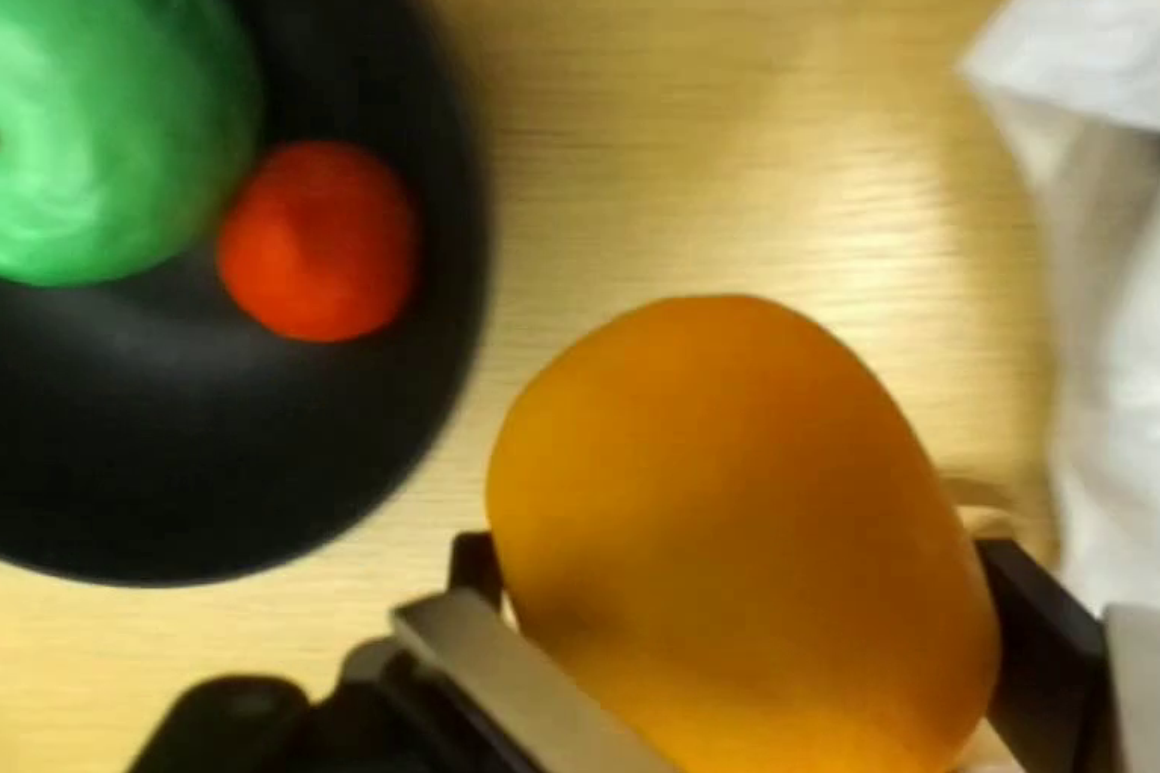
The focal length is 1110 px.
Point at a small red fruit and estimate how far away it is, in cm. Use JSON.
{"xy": [318, 242], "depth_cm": 22.9}
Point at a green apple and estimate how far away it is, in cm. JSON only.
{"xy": [43, 83], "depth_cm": 19.7}
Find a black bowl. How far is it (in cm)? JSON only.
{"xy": [89, 433], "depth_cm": 28.5}
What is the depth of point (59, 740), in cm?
38.0
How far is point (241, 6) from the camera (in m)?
0.246
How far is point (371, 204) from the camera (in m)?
0.234
